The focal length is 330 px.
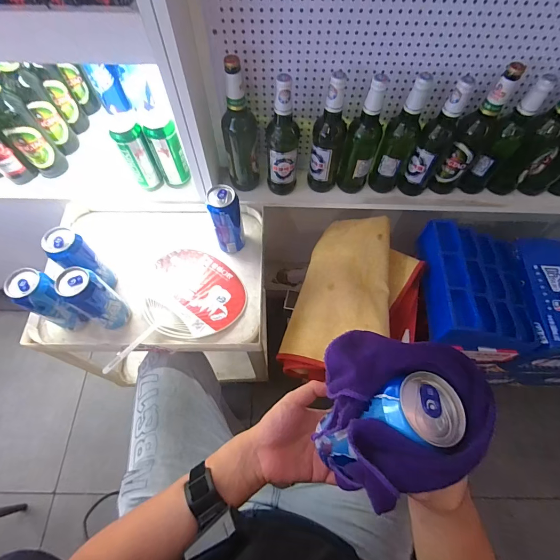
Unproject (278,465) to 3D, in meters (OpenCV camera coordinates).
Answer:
(-0.002, 0.229, 0.404)

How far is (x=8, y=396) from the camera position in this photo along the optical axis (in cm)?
121.6

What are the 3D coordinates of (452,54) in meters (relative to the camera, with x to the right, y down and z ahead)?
(0.309, -0.406, 0.588)

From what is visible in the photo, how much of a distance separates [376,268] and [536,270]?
0.387 m

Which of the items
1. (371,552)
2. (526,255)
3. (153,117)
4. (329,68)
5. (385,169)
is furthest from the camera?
(153,117)

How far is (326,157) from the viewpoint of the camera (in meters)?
0.696

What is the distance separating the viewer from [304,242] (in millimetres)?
1139

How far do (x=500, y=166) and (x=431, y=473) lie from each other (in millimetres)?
762

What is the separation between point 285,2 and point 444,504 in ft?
2.213

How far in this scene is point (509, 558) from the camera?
3.488 ft

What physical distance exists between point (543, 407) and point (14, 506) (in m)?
1.742

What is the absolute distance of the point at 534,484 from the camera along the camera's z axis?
1.056 meters

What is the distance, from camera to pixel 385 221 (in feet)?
2.659

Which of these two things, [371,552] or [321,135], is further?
[321,135]

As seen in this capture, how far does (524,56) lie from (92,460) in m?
1.542

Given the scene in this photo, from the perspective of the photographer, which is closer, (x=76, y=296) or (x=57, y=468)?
(x=76, y=296)

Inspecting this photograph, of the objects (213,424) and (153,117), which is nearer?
(213,424)

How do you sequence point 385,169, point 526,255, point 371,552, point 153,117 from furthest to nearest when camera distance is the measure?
point 153,117 → point 526,255 → point 385,169 → point 371,552

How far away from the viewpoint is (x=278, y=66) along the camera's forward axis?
608 mm

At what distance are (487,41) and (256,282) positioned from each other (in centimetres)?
61.2

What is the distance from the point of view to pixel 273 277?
4.263 feet

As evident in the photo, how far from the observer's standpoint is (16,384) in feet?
4.025

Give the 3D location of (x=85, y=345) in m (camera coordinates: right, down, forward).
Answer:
(-0.406, 0.137, 0.681)
